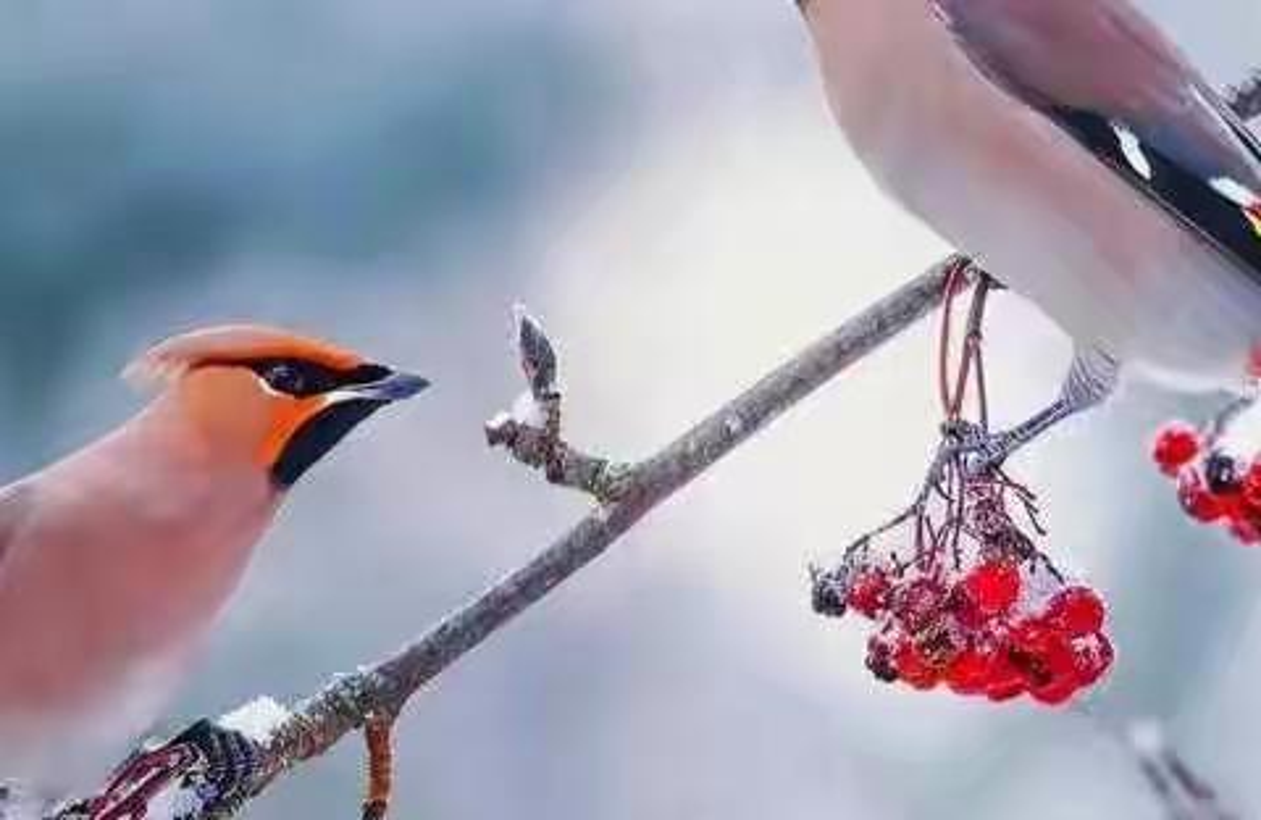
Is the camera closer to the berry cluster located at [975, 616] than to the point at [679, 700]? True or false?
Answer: True.
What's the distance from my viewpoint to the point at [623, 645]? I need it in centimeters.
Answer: 81.0 centimeters.
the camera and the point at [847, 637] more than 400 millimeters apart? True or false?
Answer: True.
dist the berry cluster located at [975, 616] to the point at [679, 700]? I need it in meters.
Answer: 0.255 meters.
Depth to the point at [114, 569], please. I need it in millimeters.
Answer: 635 millimeters.
